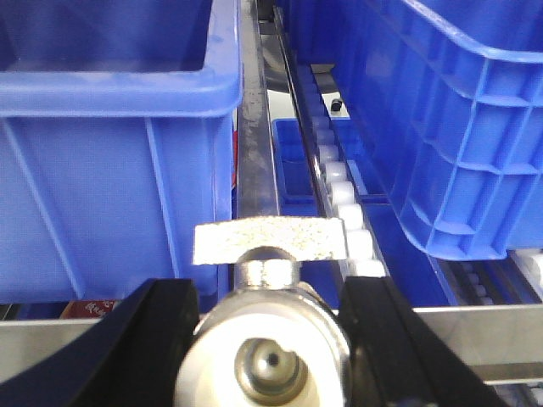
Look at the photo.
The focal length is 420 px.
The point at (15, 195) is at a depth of 0.230 m.
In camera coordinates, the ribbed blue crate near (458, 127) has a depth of 0.280 m.
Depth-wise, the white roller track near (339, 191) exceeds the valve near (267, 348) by 0.314 m.
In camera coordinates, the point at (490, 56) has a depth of 0.235 m.
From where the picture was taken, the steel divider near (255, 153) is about 0.405 m away.
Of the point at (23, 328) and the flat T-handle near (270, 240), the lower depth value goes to the flat T-handle near (270, 240).
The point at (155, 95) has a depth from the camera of 0.183 m.
